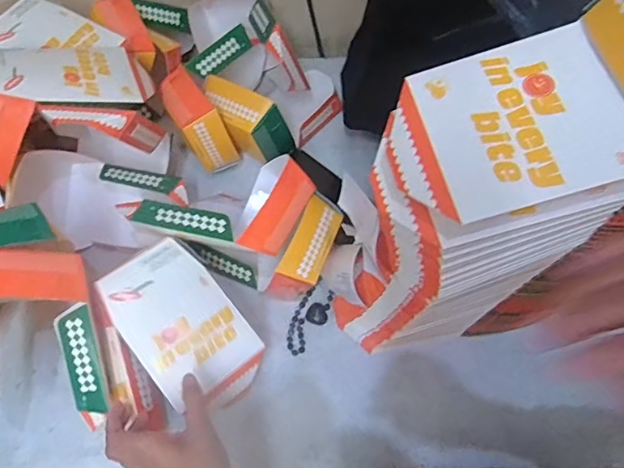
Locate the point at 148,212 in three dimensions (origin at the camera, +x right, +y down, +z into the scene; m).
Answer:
(-0.169, -0.022, 0.513)

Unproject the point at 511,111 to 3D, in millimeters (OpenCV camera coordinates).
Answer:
(117, -72, 300)

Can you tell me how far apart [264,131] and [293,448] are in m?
0.38

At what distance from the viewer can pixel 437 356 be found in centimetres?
58.3

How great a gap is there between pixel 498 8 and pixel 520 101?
0.504 ft

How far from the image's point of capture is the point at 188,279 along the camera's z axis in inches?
20.39

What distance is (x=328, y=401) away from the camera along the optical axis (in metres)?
0.58

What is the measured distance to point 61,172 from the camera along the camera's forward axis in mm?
641

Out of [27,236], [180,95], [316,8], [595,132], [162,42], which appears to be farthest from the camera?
[316,8]

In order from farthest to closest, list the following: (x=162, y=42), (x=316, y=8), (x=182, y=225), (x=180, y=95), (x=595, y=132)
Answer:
(x=316, y=8) > (x=162, y=42) > (x=180, y=95) > (x=182, y=225) > (x=595, y=132)

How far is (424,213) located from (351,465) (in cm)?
35.4

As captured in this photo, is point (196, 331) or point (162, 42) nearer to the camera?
point (196, 331)

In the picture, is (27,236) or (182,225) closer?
(27,236)

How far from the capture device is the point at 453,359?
1.897ft

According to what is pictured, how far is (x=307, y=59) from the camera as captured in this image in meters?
0.84

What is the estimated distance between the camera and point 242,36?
2.233 ft

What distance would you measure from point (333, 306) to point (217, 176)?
247 mm

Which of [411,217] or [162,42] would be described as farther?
[162,42]

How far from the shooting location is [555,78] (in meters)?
0.30

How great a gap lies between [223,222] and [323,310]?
0.569 feet

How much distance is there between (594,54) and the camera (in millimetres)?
304

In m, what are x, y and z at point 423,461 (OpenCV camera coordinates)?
(0.120, 0.245, 0.553)

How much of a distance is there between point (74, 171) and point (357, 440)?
482 millimetres
